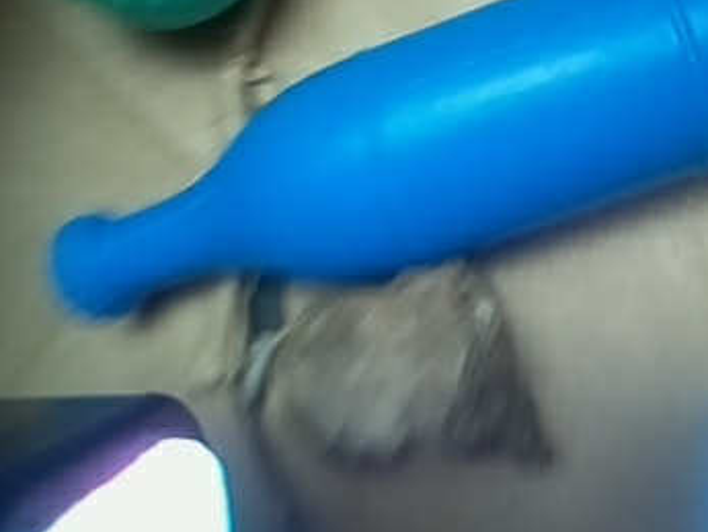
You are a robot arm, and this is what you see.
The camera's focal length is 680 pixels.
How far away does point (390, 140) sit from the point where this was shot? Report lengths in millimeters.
roughly 94 millimeters
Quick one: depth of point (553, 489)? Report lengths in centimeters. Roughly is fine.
roughly 11 centimeters
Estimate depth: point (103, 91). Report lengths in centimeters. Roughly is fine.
roughly 13 centimeters
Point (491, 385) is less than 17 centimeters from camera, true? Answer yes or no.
yes
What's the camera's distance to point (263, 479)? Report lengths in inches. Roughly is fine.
roughly 5 inches
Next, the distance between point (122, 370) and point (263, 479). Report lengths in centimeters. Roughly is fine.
roughly 3 centimeters
